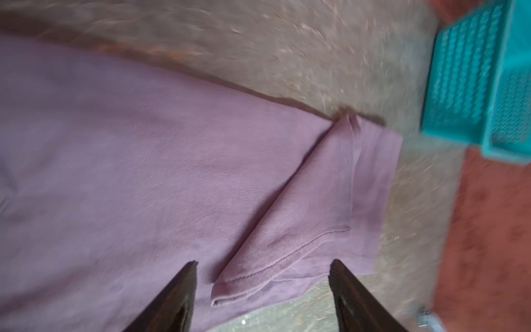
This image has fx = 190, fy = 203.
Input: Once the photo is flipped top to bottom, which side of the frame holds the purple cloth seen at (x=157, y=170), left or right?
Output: left
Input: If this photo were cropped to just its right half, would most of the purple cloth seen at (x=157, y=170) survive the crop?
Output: no
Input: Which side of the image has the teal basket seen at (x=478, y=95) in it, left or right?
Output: right
